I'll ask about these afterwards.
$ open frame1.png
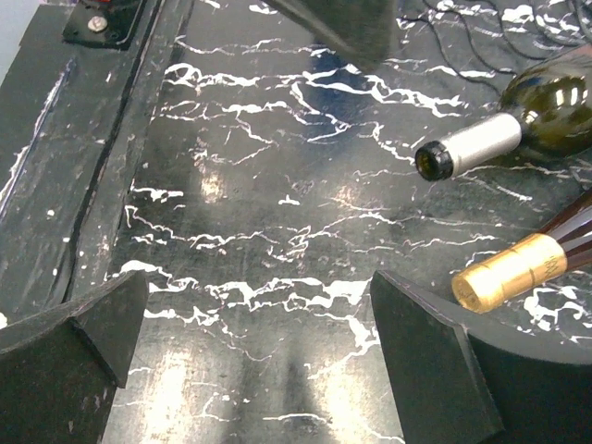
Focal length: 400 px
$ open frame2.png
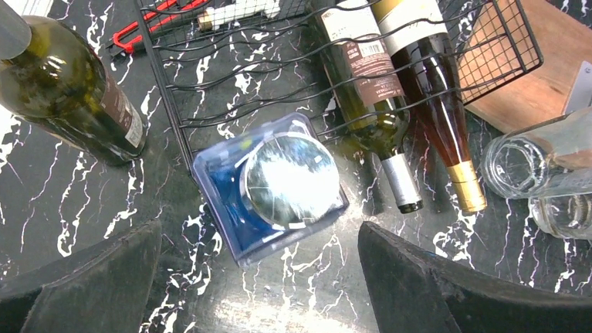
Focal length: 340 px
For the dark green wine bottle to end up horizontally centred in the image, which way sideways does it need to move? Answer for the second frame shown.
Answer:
right
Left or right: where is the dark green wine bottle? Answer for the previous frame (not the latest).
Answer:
right
